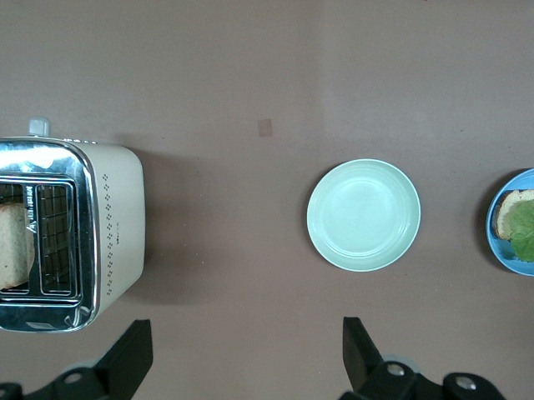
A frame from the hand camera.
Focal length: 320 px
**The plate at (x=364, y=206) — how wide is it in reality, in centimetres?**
I'd estimate 19.9 centimetres.

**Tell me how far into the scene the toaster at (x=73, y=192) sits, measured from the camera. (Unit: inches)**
15.2 inches or so.

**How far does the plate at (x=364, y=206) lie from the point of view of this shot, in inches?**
Looks like 22.6 inches.

